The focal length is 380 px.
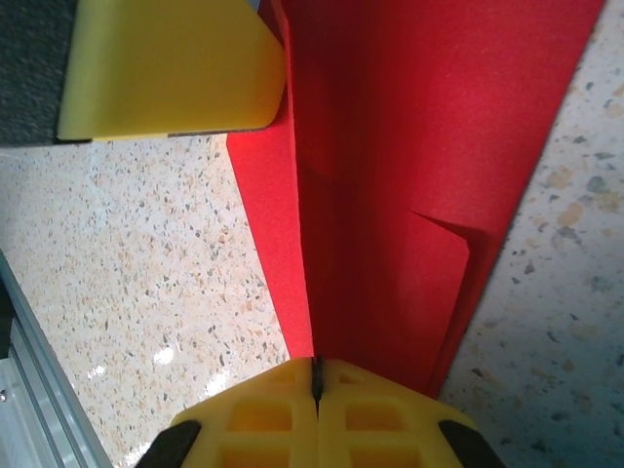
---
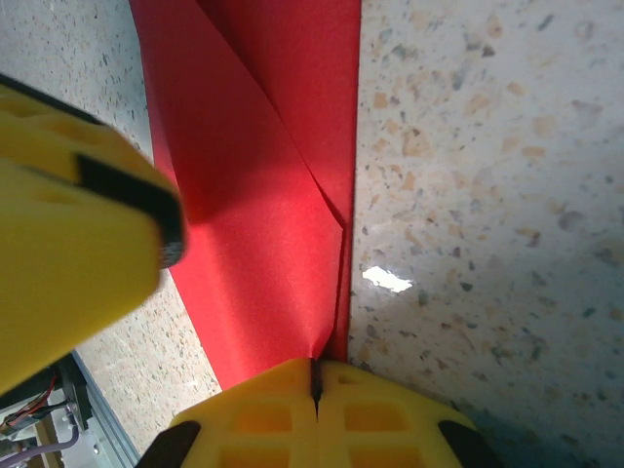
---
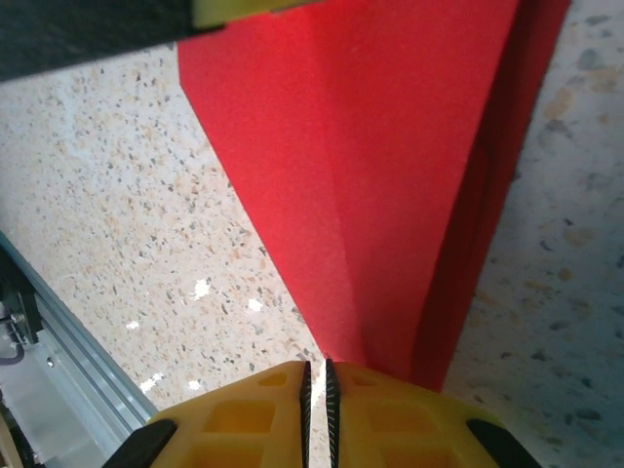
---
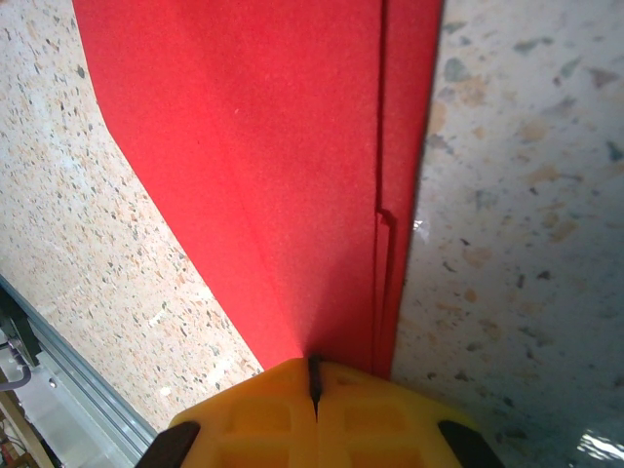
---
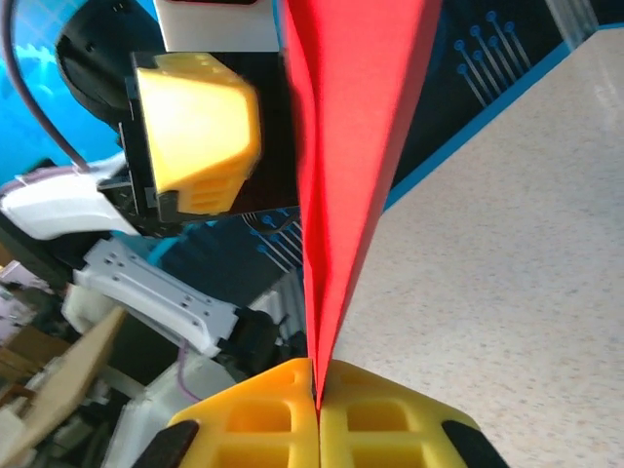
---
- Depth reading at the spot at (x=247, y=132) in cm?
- about 9.0cm
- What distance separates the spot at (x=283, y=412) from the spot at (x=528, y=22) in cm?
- about 89.0cm
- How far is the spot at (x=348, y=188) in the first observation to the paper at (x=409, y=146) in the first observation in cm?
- about 1.9cm
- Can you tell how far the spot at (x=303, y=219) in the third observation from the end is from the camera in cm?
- about 9.7cm
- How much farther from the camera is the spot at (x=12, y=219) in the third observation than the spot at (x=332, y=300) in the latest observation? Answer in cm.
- 23.6cm
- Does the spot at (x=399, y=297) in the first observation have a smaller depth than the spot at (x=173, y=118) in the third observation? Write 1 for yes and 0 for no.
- 1
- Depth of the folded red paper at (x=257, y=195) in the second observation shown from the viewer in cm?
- about 9.5cm
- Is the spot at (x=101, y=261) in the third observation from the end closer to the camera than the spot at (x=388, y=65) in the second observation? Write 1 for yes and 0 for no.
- 0
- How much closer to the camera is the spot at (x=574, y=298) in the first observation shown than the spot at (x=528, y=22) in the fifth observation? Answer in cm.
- 65.1cm
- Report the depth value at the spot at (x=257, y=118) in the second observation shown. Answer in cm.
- about 8.8cm
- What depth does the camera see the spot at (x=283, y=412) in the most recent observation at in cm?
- about 7.0cm
